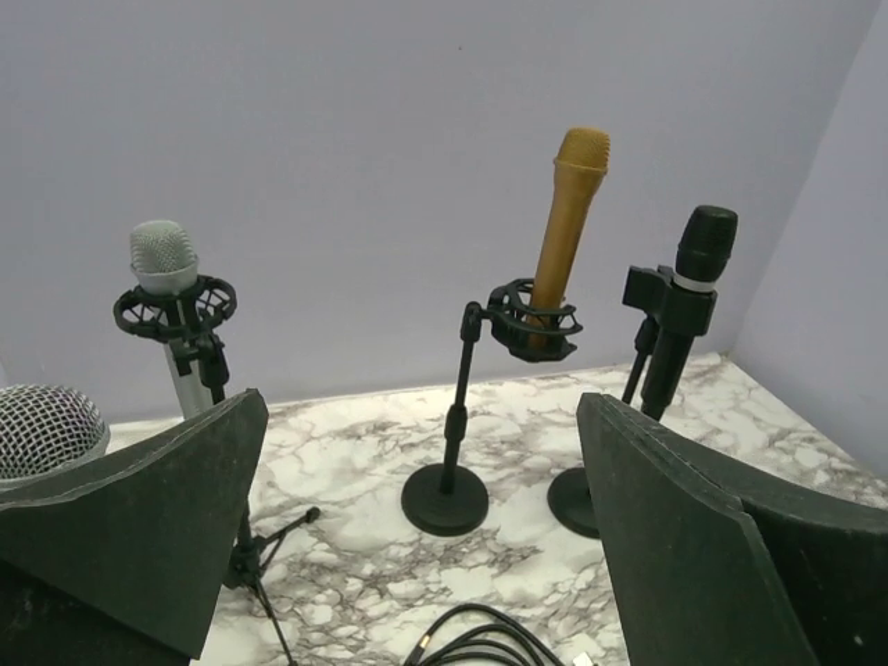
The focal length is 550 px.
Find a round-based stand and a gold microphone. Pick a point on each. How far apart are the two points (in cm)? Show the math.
Round-based stand: at (441, 514), depth ≈ 65.1 cm
Gold microphone: at (580, 163), depth ≈ 47.6 cm
Gap in the image plane ≈ 38.5 cm
Depth gap = 65.1 − 47.6 = 17.5 cm
Distance = √(gap in the image plane² + depth gap²) = √(38.5² + 17.5²) = 42.3 cm
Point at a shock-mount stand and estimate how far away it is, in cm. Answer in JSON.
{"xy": [183, 319], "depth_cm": 44.9}
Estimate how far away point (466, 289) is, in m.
0.83
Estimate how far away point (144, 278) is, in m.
0.42
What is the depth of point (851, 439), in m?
0.87
